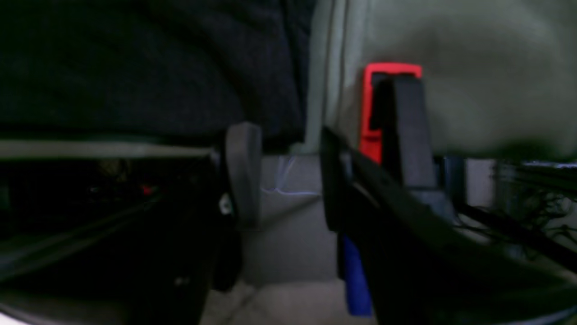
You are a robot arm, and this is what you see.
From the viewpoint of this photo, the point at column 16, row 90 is 0.138 meters away.
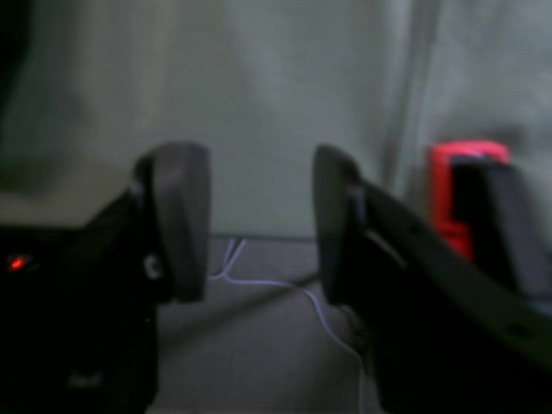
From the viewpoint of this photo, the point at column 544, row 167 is 0.171 meters away.
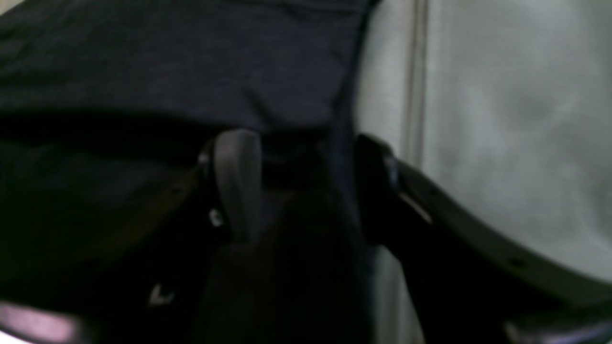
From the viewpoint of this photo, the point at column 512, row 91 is 0.150 meters away.
